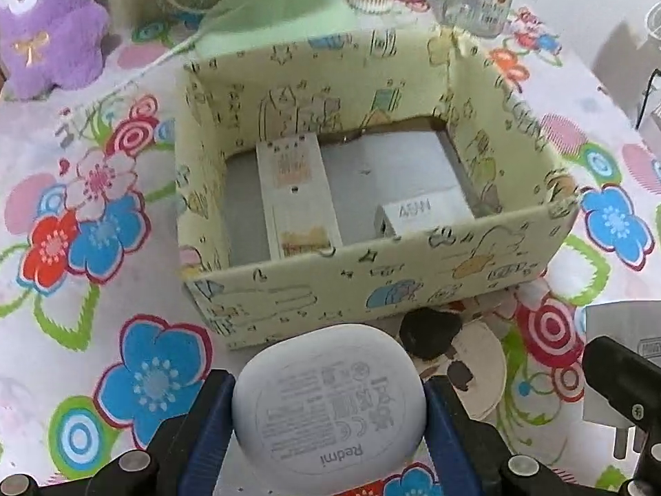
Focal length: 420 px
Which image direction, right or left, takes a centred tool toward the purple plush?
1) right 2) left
2
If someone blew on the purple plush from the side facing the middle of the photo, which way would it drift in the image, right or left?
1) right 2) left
2
